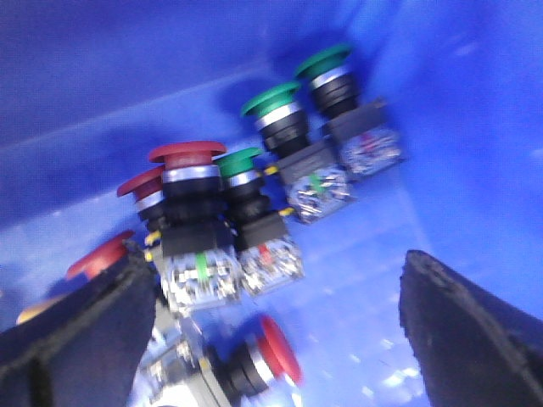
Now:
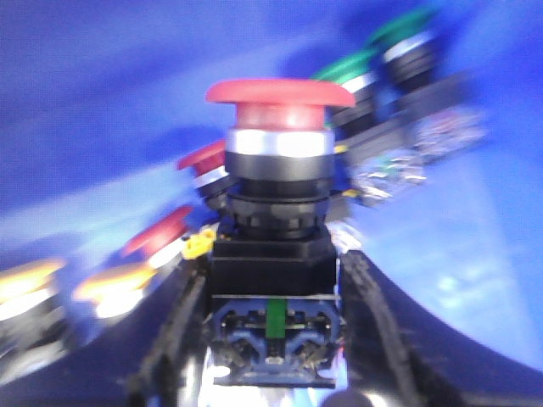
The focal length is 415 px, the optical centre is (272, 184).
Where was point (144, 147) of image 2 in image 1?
[87, 176]
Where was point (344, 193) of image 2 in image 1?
[281, 212]
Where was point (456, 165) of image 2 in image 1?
[384, 182]
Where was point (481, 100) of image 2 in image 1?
[394, 122]
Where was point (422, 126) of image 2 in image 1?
[347, 148]
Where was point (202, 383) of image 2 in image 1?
out of view
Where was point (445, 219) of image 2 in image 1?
[378, 232]
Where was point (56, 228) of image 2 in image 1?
[0, 259]
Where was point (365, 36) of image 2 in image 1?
[294, 67]
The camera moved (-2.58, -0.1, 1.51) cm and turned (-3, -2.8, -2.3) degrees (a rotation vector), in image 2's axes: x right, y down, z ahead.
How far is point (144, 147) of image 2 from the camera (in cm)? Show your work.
Match in image 1: (87, 176)
Lens distortion: small
Without the rotation = (87, 176) rotated by (3, 2.8, 2.3) degrees = (111, 148)
Parallax in x = 111 − 144 = -33 px
Pixels from centre = 111 − 272 = -161 px
Depth = (focal length × move right − pixels from centre × move ahead) ÷ parallax = (415 × (-2.58) − (-161) × 1.51) ÷ (-33) = (-1070.7 − (-243.11)) ÷ (-33) = -827.59 ÷ (-33) = 25.1 cm
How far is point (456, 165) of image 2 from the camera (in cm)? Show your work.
Match in image 1: (384, 182)
Lens distortion: small
Without the rotation = (384, 182) rotated by (3, 2.8, 2.3) degrees = (407, 165)
Parallax in x = 407 − 456 = -49 px
Pixels from centre = 407 − 272 = 135 px
Depth = (focal length × move right − pixels from centre × move ahead) ÷ parallax = (415 × (-2.58) − 135 × 1.51) ÷ (-49) = (-1070.7 − 203.85) ÷ (-49) = -1274.55 ÷ (-49) = 26.0 cm
